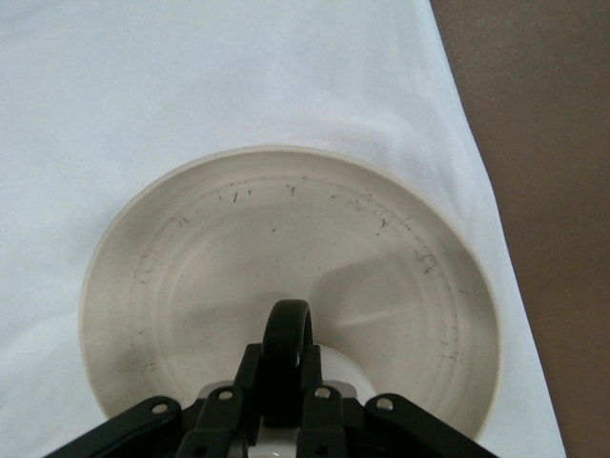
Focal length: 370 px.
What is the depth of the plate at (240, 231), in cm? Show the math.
Physical span ≈ 22.3 cm
Edges: (86, 275), (492, 298)
Span in pixels = √((492 - 86)² + (298 - 275)²) = 407 px
Distance from the camera = focal length × physical span / span in pixels = 370 × 22.3 / 407 = 20.3 cm
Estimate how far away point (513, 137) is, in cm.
18.5
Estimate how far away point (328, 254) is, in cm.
20.4
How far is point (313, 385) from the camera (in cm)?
12.4
